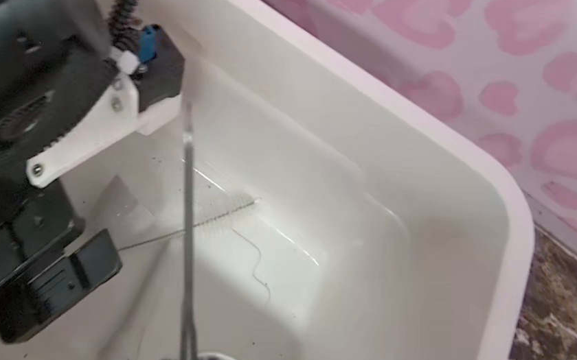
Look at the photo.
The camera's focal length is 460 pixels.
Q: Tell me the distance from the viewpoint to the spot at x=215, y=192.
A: Approximately 0.378 m
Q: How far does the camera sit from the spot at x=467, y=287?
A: Approximately 0.259 m
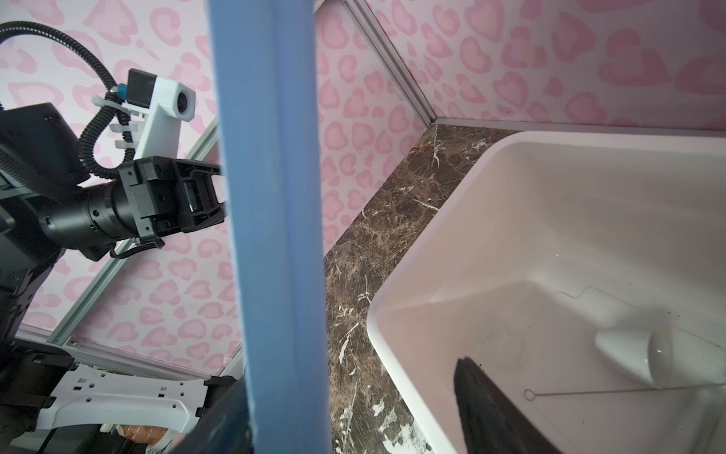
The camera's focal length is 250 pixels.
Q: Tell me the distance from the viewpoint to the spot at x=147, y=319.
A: Approximately 0.691 m
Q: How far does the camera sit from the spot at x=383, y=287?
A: Approximately 0.261 m
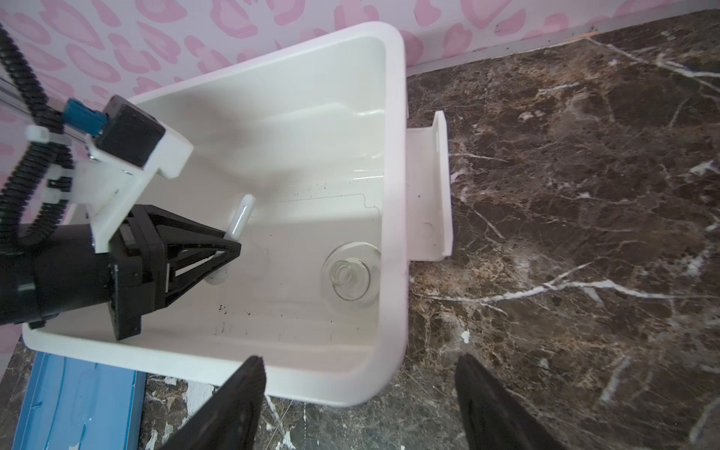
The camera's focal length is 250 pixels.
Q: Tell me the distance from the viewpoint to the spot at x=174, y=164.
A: Approximately 0.180 m
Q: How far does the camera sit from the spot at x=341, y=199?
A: Approximately 0.349 m
